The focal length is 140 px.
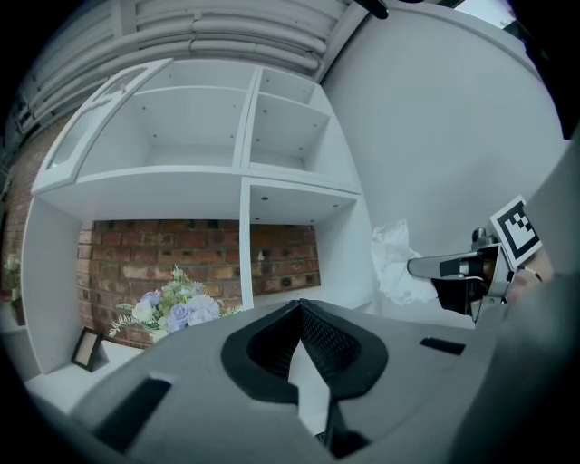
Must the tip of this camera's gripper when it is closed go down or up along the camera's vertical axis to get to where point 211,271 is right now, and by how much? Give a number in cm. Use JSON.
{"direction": "down", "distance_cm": 7.8}

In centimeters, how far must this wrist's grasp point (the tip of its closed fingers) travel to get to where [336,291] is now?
33.3

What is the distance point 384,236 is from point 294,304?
14.9 centimetres

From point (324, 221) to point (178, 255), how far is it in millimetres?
509

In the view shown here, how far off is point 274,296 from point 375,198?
2.074 ft

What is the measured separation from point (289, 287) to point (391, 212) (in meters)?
0.545

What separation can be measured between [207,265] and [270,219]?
0.266 m

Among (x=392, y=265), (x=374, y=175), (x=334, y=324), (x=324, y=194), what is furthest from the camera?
(x=374, y=175)

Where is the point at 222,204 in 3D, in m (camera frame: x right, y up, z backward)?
(-0.170, 0.068, -0.309)

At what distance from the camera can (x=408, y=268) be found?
0.507ft

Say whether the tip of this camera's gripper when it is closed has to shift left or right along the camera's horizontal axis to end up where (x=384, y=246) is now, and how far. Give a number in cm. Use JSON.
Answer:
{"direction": "right", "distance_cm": 11.7}

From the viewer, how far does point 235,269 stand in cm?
44.3

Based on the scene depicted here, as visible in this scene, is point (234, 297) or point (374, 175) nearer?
point (234, 297)

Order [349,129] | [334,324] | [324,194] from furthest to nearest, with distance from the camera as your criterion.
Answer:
1. [349,129]
2. [324,194]
3. [334,324]

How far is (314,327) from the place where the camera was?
0.260 feet

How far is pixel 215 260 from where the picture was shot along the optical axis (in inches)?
16.73

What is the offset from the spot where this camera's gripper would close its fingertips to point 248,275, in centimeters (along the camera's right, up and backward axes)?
(-7.0, -0.8, -7.6)

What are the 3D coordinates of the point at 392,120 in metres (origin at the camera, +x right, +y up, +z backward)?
(0.485, 0.544, -0.460)

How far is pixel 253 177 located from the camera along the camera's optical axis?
0.735 ft

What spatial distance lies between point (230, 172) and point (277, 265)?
372 millimetres

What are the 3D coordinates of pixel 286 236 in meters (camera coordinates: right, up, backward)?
(-0.022, -0.015, -0.540)

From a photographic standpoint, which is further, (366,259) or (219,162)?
(219,162)

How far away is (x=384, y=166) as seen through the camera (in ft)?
1.796

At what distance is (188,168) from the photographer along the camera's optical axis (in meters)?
0.182

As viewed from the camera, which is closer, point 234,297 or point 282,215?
point 282,215

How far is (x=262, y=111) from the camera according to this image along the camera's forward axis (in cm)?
35.1

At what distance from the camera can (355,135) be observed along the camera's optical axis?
685mm
